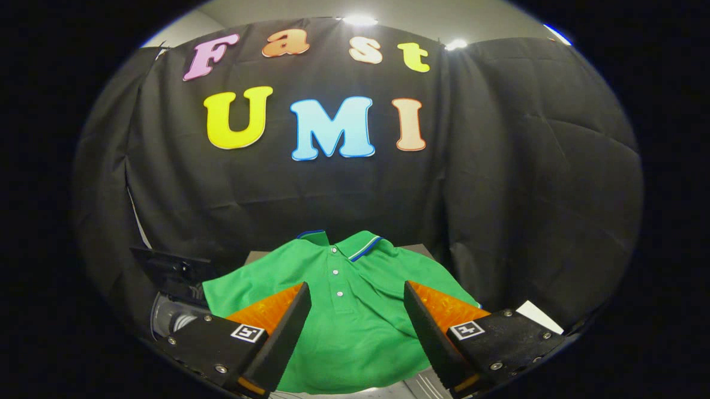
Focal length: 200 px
At what distance from the camera does the green polo shirt at pixel <355, 315> appear?
21.5 cm
Is the point at <320, 248> less than 20 cm away from where the picture was taken?
no
Camera-wise, the point at <443, 227> or the point at <212, 155>, which is closer?
the point at <212, 155>
Find the real distance, not the image one, between the point at <451, 104> and the green polo shirt at pixel <355, 315>.
114.0 cm
